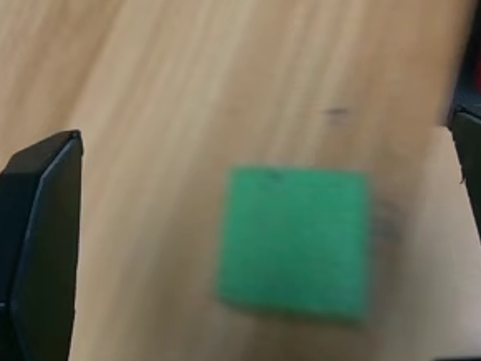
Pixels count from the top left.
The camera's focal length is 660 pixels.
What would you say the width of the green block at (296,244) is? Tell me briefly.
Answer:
5.2 cm
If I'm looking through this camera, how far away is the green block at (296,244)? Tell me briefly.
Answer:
Roughly 22.4 cm.
